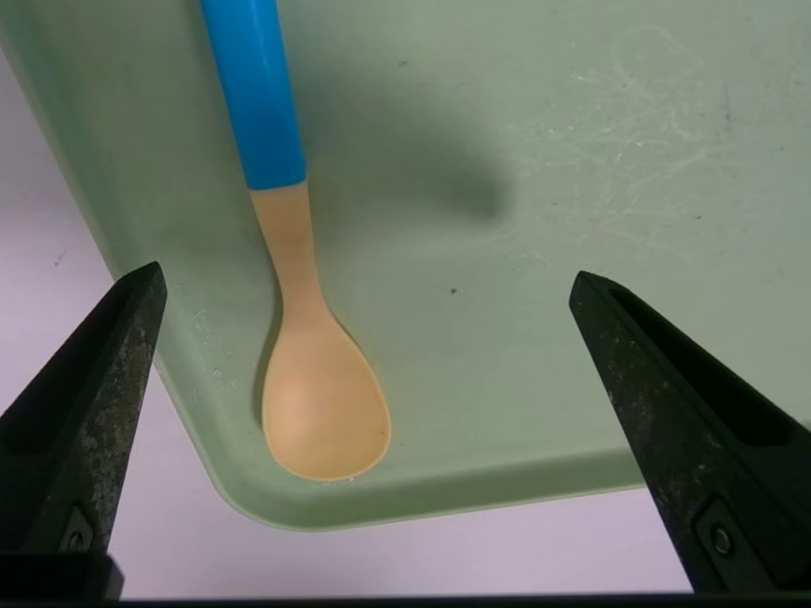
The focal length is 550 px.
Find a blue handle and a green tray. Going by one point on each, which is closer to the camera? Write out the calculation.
Blue handle: at (250, 40), depth ≈ 10.9 cm
Green tray: at (547, 138), depth ≈ 13.7 cm
Depths: 10.9 < 13.7
Closer to the camera: blue handle
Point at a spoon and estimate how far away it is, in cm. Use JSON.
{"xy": [322, 406], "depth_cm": 17.4}
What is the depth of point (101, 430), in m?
0.09
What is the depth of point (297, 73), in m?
0.13
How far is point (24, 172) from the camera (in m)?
0.14
